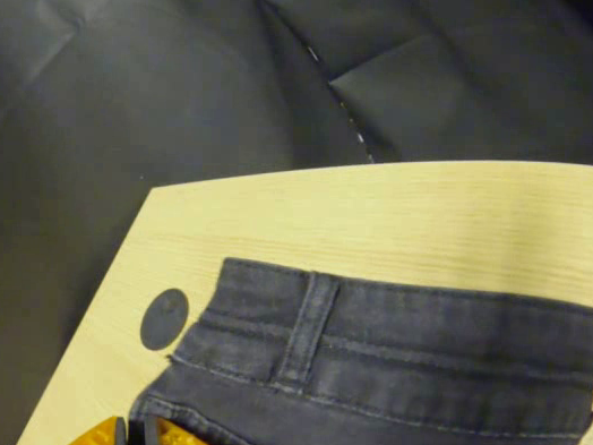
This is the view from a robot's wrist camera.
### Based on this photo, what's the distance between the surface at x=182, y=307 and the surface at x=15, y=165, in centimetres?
Approximately 23.0 cm.

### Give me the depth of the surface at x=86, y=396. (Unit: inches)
Approximately 9.6 in.

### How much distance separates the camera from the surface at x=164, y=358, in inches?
Approximately 9.1 in.

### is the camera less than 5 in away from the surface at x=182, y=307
No.

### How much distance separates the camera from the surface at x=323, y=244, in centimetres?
Approximately 22.0 cm.

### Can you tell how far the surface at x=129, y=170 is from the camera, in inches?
Approximately 14.8 in.

